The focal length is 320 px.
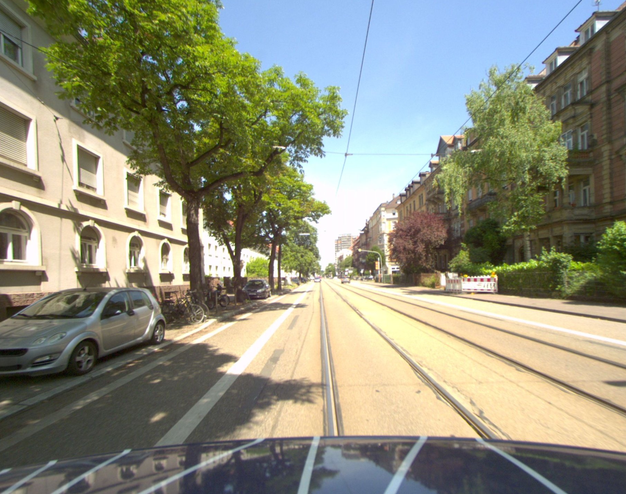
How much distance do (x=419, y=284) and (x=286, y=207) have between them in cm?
1886

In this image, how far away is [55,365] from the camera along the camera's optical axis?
4800 millimetres

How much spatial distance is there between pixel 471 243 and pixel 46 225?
31.9m

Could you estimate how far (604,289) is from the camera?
41.3ft

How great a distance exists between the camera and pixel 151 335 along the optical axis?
24.6 ft

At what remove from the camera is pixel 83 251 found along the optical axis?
12635mm

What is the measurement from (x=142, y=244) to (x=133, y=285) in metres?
2.22

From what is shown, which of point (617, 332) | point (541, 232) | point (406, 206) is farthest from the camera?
point (406, 206)

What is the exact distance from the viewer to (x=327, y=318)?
40.2 feet

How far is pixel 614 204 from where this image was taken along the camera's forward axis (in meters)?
18.3

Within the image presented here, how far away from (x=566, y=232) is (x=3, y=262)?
2670cm

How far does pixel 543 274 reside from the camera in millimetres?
15660

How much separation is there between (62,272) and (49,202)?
2387mm

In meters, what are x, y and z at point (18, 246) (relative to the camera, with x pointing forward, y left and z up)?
(10.00, 9.13, -0.02)

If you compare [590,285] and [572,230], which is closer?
[590,285]

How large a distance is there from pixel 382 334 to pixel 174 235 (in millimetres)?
15591

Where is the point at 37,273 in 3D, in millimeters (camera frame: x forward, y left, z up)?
(9977, 8627, -854)

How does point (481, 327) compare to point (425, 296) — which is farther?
point (425, 296)

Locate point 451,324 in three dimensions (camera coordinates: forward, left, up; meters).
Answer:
(10.43, -4.71, -2.63)

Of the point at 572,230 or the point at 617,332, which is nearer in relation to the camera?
the point at 617,332

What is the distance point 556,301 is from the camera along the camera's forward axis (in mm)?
14492

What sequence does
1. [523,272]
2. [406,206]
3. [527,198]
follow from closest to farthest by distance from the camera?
[523,272], [527,198], [406,206]

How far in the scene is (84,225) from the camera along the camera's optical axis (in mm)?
12282
